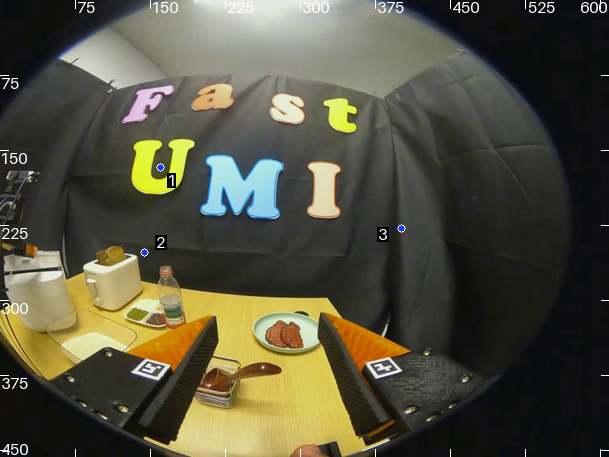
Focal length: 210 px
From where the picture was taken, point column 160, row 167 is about 786 millimetres away.
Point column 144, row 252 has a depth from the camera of 787 millimetres.
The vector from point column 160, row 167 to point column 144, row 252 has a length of 501 millimetres.
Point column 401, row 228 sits 887 millimetres from the camera.
